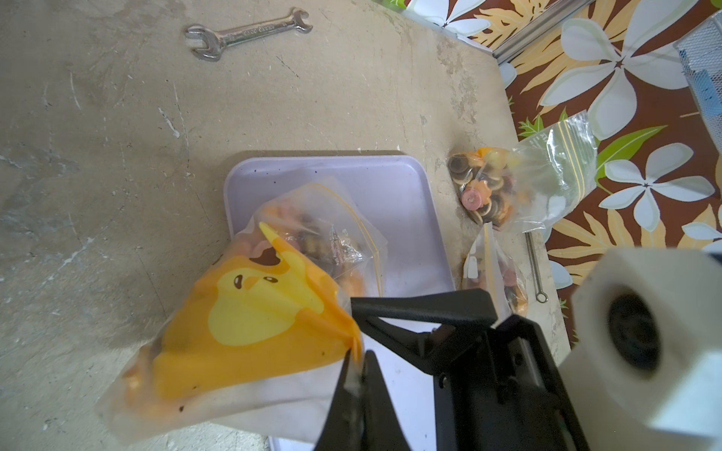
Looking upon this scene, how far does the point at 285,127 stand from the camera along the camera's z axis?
0.273 m

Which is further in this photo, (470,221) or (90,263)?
(470,221)

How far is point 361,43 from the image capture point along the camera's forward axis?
364mm

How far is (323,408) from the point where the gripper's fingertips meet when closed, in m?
0.052

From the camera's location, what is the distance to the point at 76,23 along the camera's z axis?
192mm

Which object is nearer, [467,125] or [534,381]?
[534,381]

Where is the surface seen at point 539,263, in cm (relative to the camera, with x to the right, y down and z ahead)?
(38.7, 8.2, 54.4)

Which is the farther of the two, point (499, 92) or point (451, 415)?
point (499, 92)

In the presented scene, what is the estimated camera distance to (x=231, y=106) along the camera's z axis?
0.245 m

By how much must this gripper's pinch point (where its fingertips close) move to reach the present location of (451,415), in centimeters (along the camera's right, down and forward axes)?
(4.9, 4.6, 4.0)

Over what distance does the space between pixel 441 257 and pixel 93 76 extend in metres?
0.399

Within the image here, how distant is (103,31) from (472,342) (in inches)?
13.40

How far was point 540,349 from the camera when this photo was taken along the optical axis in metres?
0.123

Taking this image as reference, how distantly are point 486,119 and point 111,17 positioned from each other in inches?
22.73

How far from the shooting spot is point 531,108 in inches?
25.11

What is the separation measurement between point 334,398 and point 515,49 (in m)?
0.817

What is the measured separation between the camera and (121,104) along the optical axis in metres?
0.198

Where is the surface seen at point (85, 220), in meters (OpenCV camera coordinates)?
(-0.191, -0.001, 0.176)

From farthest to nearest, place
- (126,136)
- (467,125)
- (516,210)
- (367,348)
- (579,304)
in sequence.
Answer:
(467,125) → (516,210) → (367,348) → (126,136) → (579,304)

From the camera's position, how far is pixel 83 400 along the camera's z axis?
16.2 cm

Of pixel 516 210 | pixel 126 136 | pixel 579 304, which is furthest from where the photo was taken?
pixel 516 210

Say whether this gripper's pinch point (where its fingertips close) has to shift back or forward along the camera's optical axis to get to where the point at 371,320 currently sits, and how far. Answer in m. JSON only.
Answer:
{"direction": "forward", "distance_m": 0.046}

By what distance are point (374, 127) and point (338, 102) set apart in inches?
2.27

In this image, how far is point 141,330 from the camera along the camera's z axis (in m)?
0.182

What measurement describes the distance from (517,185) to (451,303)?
329mm

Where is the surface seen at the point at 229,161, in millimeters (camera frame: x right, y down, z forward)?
(-120, -54, 235)

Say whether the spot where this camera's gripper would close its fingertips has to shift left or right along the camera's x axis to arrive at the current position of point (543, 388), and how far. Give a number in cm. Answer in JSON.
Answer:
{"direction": "right", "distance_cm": 7.9}
